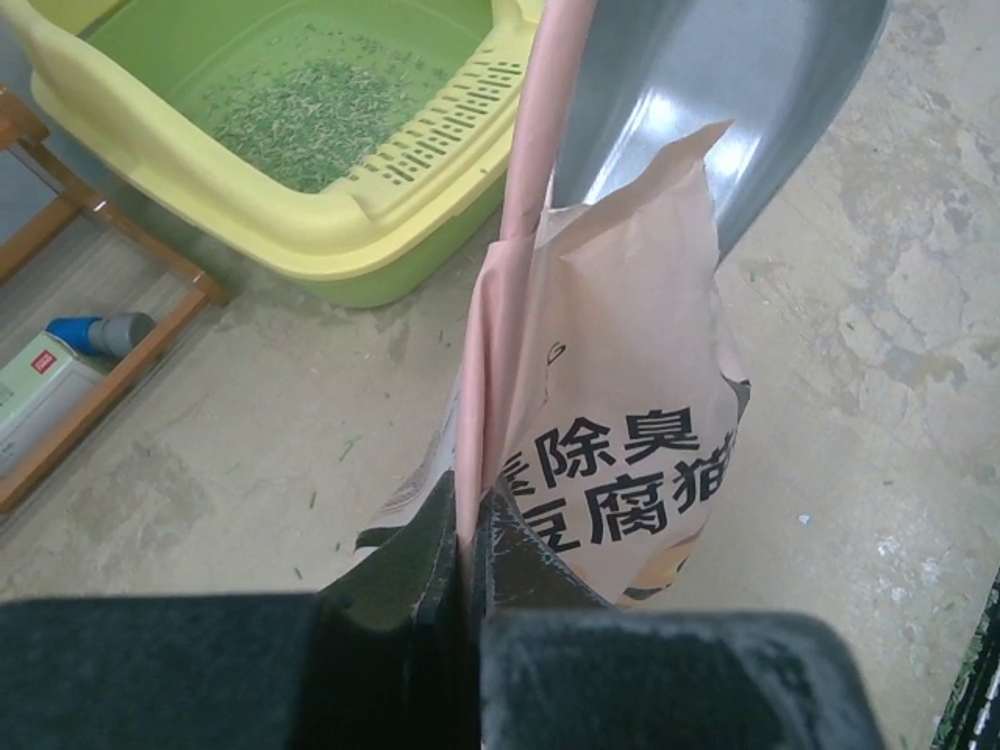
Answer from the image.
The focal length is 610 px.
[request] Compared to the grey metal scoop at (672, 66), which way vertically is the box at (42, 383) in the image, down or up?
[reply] Down.
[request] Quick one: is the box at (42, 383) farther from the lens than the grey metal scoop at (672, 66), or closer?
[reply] Farther.
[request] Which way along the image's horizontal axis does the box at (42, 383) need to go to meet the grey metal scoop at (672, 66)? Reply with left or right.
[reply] Right.
